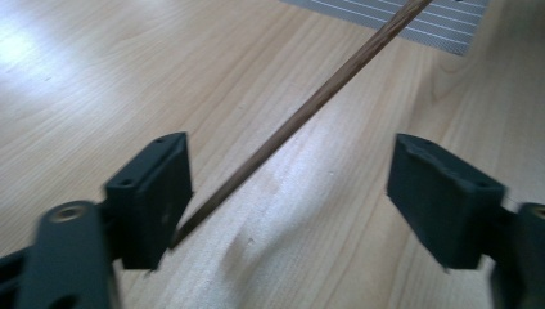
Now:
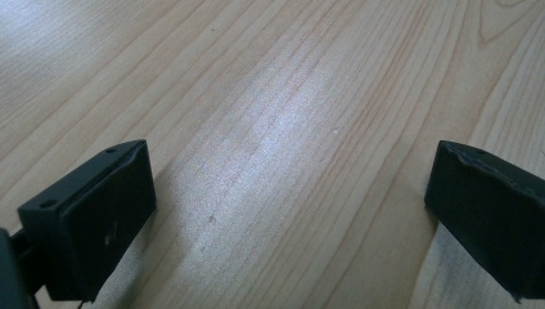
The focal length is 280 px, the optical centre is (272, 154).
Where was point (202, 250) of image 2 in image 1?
[245, 262]
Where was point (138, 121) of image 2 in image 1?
[194, 176]
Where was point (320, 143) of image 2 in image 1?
[321, 183]
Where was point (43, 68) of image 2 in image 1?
[128, 144]
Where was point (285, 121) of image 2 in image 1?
[296, 169]
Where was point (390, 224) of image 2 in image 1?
[374, 236]
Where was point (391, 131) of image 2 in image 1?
[371, 171]
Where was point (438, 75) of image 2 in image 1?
[403, 127]
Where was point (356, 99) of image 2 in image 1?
[345, 149]
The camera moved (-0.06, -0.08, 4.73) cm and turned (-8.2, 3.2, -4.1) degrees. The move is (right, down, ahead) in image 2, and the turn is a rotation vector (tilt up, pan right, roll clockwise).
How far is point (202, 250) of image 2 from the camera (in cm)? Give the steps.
Same point in image 1: (245, 262)
Lens distortion: small
Corrected for the turn = (245, 262) rotated by (8.2, -3.2, 4.1) degrees = (225, 216)
Parallax in y = 216 - 250 = -34 px
Pixels from centre = 216 - 154 = 62 px
Depth = (focal length · move down - pixels from centre · move ahead) / parallax = (280 · (-0.08) - 62 · 4.73) / (-34) = (-22.4 - 293.26) / (-34) = -315.66 / (-34) = 9.3 cm
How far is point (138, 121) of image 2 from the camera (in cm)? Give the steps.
Same point in image 1: (194, 176)
Lens distortion: small
Corrected for the turn = (194, 176) rotated by (8.2, -3.2, 4.1) degrees = (177, 130)
Parallax in x = 177 - 138 = 39 px
Pixels from centre = 177 - 272 = -95 px
Depth = (focal length · move right - pixels from centre · move ahead) / parallax = (280 · (-0.06) - (-95) · 4.73) / 39 = (-16.8 - (-449.35)) / 39 = 432.55 / 39 = 11.1 cm
